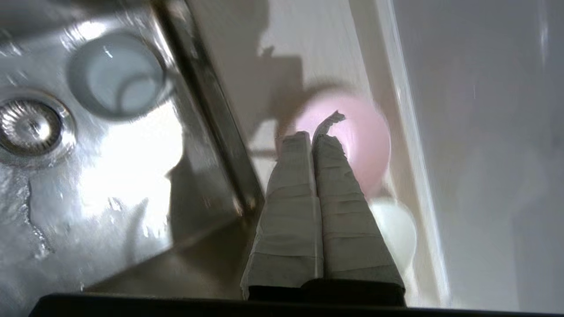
Input: What's the z-distance of the surface at x=1, y=145 from the camera?
A) 0.085 m
B) 0.394 m
C) 0.183 m
Output: B)
Input: What distance separates the surface at x=3, y=181 from the camera?
A) 0.264 m
B) 0.402 m
Output: B)
Input: what's the real distance the surface at x=148, y=290 to the surface at x=1, y=200
A) 0.248 m
B) 0.151 m
Output: A)
Input: Quick one: depth of the surface at x=1, y=200?
A) 0.286 m
B) 0.405 m
Output: B)
Input: If you stretched a string from the surface at x=1, y=145 straight to the surface at x=3, y=181, how long would it be?
A) 0.052 m
B) 0.029 m
C) 0.016 m
Output: A)
Input: Where along the depth axis is the surface at x=148, y=290, counting from the camera?
A) 0.456 m
B) 0.320 m
Output: A)
